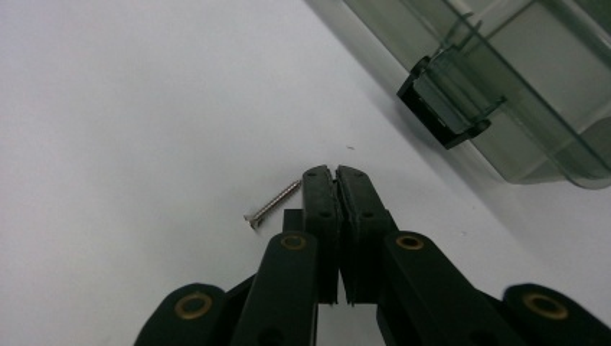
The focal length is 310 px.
Of the two, the white tabletop located at <144, 108> and the open compartment box located at <505, 92>, which one is farther back?
the white tabletop
Given the screw located at <274, 202> and point <342, 180>, return the one closer to the camera.
point <342, 180>
Distance between point <213, 156> and the open compartment box located at <505, 92> please
93 mm
Could you figure out which of point <116, 263> and point <562, 149> is farther away?
point <116, 263>
How far is it from the screw located at <274, 202> over to the white tabletop located at <144, 108>?
63 mm
What is the depth value of point <213, 156>?
116 mm
What is the depth value of point <87, 81>?
123 mm
